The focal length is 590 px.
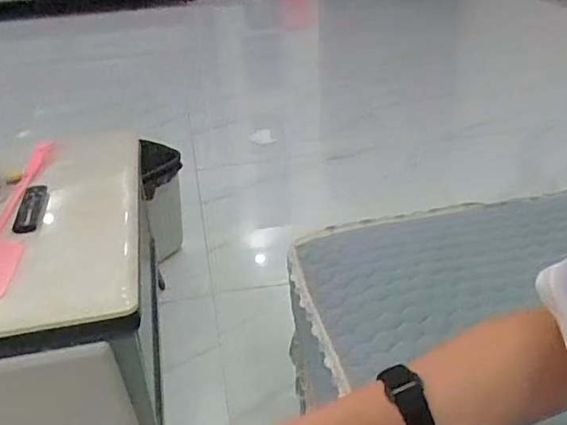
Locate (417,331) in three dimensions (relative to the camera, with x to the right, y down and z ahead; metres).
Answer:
(0.167, 0.148, 0.733)

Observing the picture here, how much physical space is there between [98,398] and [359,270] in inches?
16.81

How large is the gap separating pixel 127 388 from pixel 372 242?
0.428 m

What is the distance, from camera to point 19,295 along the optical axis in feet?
2.739

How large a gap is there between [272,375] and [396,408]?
924 millimetres

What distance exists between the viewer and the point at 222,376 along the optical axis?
1.311 m

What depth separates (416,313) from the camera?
0.757 meters

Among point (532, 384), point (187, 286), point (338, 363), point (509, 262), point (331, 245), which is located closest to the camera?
point (532, 384)

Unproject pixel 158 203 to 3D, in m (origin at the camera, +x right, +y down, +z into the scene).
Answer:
(-0.341, -0.025, 1.584)

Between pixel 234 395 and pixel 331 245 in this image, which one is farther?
pixel 234 395

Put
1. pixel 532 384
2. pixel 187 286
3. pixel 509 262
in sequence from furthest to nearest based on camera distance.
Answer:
pixel 187 286 → pixel 509 262 → pixel 532 384

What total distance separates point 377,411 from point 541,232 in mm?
532

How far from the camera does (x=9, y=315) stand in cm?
78.8

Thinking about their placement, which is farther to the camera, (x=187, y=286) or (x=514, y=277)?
(x=187, y=286)

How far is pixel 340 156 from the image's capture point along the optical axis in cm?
212.4

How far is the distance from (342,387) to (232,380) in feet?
2.087

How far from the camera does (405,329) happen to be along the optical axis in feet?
2.419

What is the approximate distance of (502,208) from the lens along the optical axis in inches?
37.66

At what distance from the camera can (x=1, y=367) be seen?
0.790m

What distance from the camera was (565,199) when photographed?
942 millimetres

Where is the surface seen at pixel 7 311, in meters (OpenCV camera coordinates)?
(-0.380, 0.136, 0.798)

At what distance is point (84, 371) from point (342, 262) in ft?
1.323
